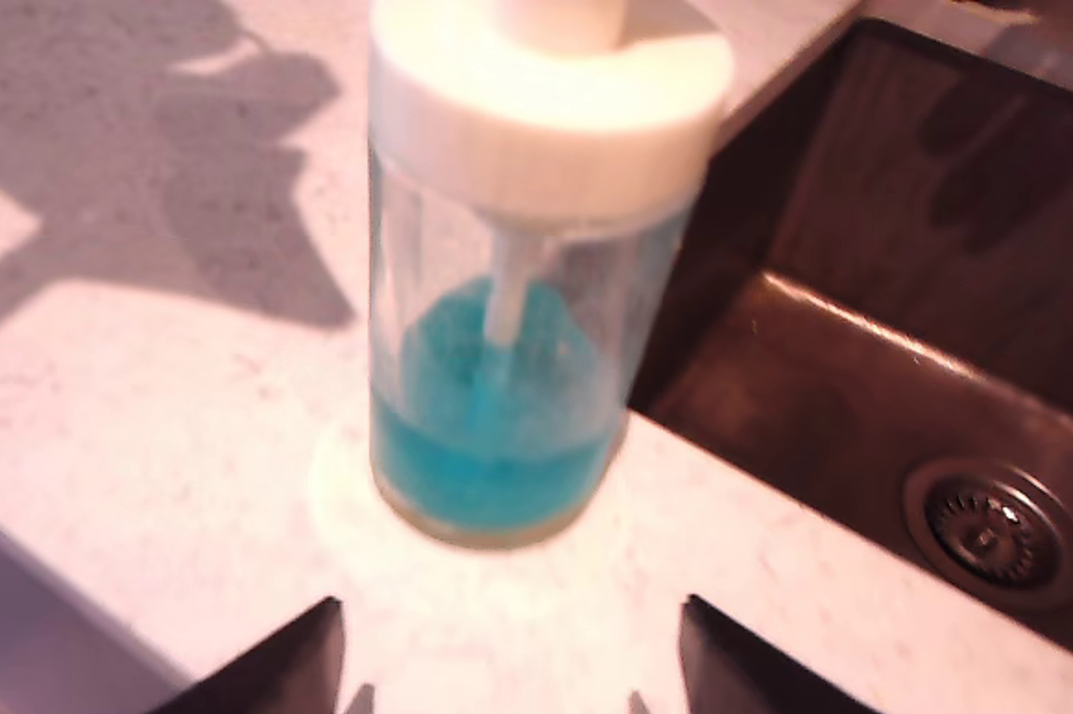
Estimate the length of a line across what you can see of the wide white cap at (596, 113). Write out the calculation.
Actual size ≈ 5.6 cm
Opposite edges: (370, 113), (721, 113)
Apparent size = 721 - 370 = 351 px
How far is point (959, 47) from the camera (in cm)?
49.1
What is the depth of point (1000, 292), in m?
0.548
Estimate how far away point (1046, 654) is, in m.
0.211
